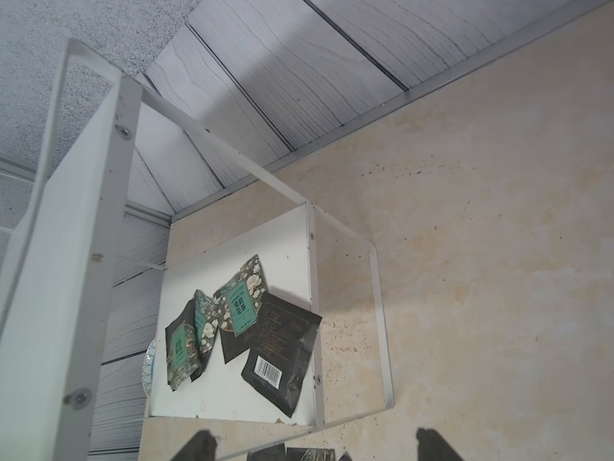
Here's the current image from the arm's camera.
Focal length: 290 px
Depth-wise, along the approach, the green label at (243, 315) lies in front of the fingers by 20 cm.
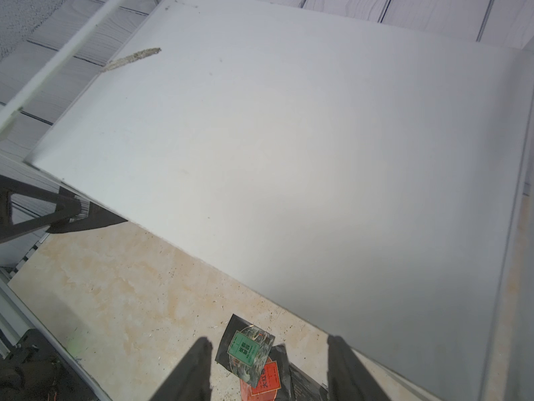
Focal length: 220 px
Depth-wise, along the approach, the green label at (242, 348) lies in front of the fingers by 19 cm.
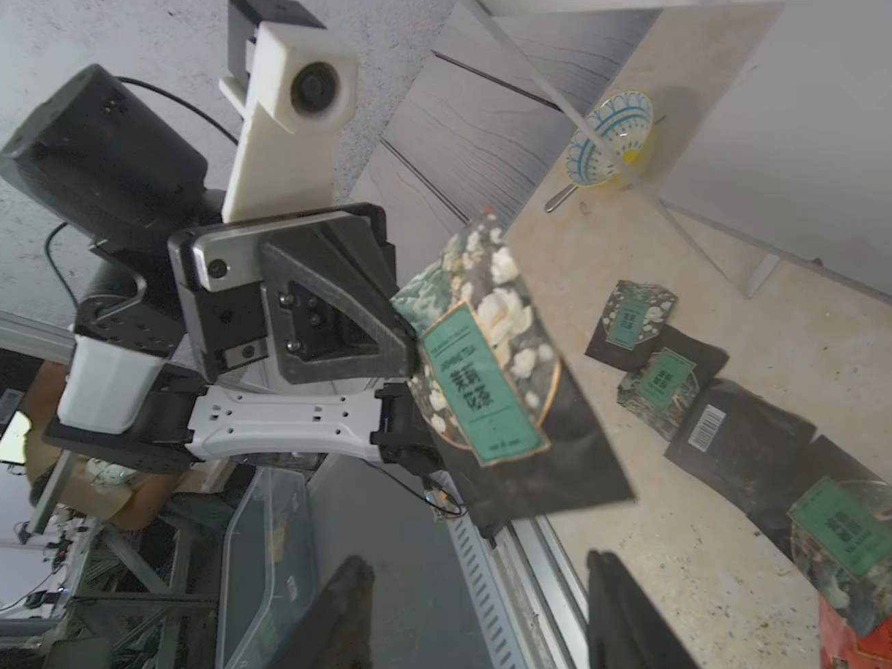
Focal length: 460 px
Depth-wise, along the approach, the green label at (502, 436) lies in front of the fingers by 5 cm.
